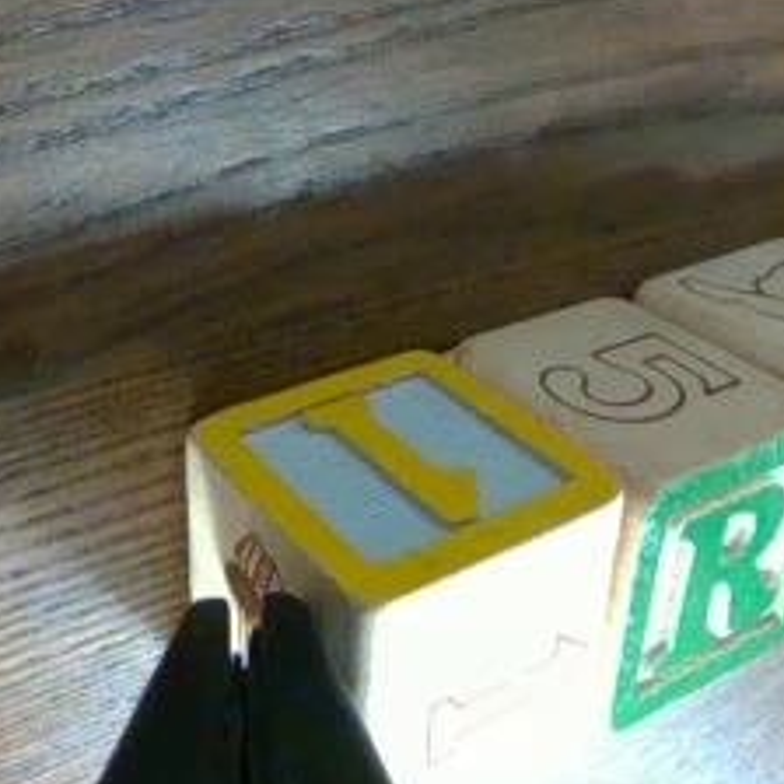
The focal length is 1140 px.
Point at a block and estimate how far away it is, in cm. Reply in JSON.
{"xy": [715, 442], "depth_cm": 10.7}
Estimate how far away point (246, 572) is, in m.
0.102
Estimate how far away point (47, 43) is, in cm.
9.0
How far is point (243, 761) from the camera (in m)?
0.076
